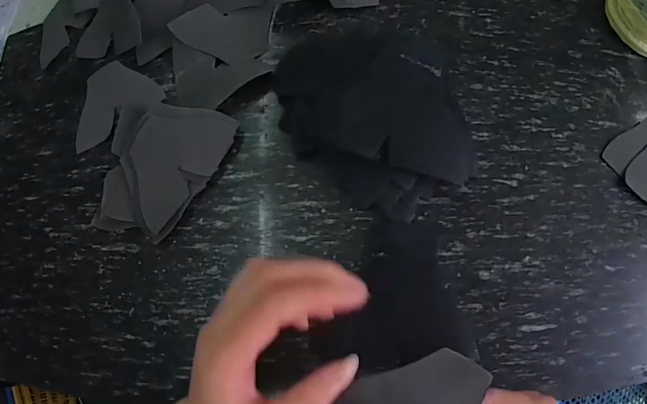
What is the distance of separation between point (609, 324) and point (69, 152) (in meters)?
0.503

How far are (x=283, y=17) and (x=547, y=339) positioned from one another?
13.76 inches

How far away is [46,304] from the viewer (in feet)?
1.035

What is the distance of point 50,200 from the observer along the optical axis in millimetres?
334

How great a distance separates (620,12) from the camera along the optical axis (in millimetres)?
302

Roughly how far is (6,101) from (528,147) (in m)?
0.536

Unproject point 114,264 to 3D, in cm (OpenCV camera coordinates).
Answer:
(-17.6, 5.0, 31.6)

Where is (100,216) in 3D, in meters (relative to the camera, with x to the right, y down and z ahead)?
(-0.192, 0.010, 0.322)

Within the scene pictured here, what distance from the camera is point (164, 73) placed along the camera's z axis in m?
0.344

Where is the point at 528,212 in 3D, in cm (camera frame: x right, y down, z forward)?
(16.0, 0.6, 29.8)

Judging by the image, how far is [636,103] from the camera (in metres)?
0.307

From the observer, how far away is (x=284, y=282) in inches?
7.29

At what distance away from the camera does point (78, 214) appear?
328 mm

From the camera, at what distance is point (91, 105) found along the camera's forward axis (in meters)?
0.343

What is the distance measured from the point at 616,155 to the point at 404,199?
20.3 cm

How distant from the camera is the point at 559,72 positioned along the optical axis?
0.318 m
